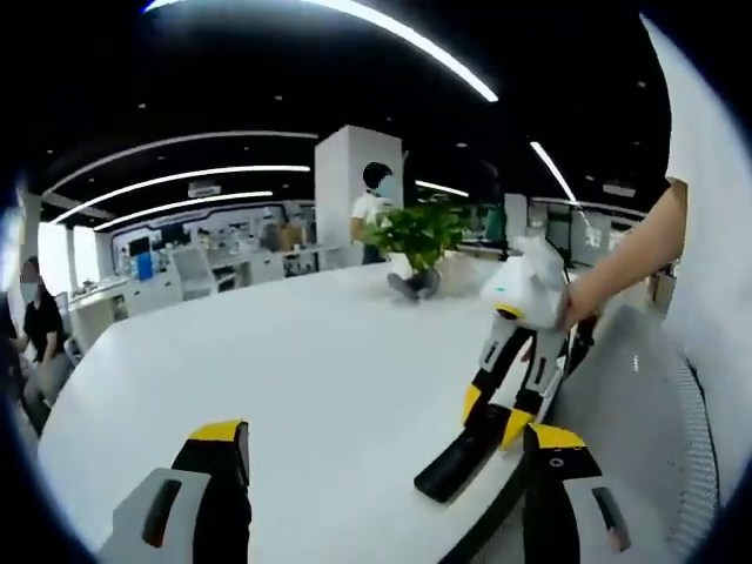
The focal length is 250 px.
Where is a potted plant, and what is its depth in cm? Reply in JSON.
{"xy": [427, 229], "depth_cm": 73.1}
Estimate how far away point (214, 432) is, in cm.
7.6
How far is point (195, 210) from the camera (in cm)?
362.5
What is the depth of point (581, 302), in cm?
19.5
